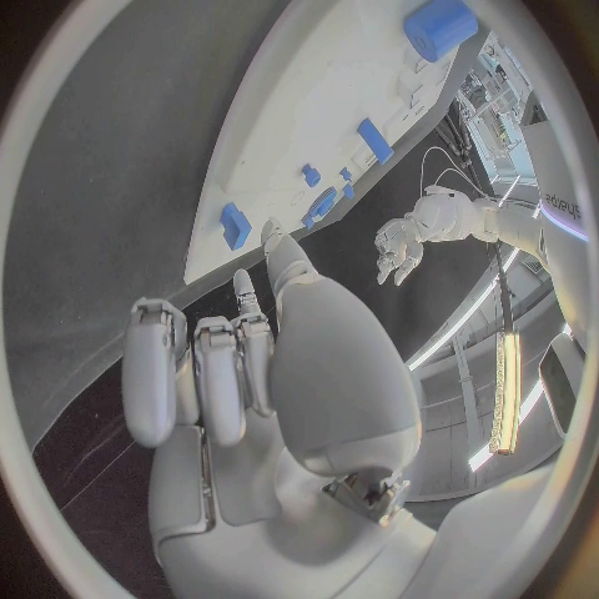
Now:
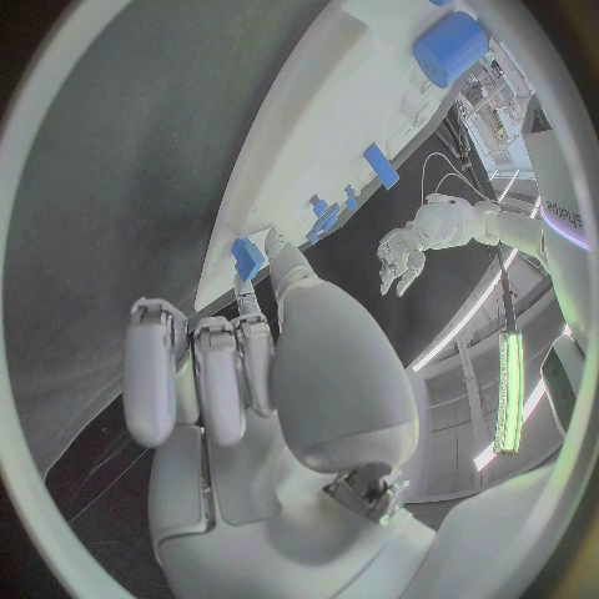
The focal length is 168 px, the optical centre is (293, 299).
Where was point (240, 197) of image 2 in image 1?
[226, 156]
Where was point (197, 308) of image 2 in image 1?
[187, 281]
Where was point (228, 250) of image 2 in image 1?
[217, 217]
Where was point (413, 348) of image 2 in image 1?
[409, 347]
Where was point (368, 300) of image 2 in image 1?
[368, 295]
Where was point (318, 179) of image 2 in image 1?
[308, 148]
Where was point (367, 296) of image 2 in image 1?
[366, 291]
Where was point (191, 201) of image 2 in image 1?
[179, 158]
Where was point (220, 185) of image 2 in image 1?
[208, 145]
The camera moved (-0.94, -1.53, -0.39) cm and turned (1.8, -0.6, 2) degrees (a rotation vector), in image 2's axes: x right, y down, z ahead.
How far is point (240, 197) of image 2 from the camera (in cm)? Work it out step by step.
In image 1: (226, 156)
Lens distortion: too large to triangulate
Depth by eye: about 8.2 cm
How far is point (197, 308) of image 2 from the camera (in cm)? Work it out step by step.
In image 1: (187, 281)
Lens distortion: too large to triangulate
Depth by eye: about 17.1 cm
